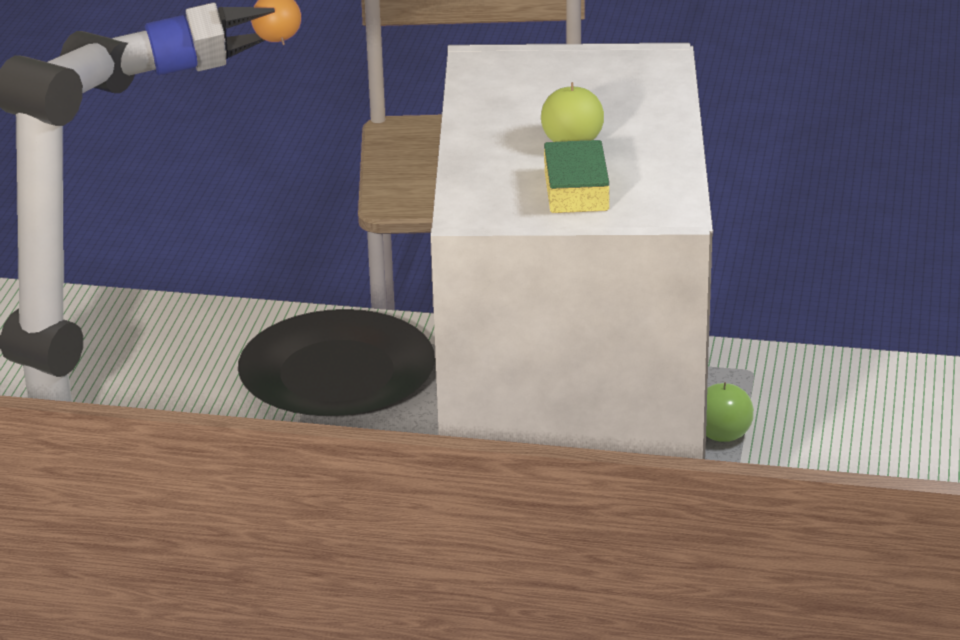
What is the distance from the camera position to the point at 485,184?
2.709 meters

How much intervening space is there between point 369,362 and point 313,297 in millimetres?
1852

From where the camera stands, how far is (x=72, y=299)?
132.05 inches

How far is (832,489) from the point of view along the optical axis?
2283 millimetres

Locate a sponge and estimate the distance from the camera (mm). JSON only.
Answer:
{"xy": [576, 176], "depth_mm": 2643}

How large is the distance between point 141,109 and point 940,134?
6.164ft

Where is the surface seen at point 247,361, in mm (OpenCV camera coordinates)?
(-305, 54, 3176)

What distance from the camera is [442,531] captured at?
239.8cm

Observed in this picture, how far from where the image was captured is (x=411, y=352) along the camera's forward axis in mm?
3194

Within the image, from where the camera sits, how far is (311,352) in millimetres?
3214

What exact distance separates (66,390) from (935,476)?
42.10 inches

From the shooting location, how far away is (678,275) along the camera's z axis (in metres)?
2.630

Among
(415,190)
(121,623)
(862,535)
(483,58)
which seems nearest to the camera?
(862,535)

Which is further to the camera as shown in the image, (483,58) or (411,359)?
(411,359)

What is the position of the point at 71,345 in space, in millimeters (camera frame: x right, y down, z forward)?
(-497, 31, 2950)

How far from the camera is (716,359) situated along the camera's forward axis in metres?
3.187

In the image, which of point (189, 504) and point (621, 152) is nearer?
point (189, 504)

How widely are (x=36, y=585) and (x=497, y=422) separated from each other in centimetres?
54.9
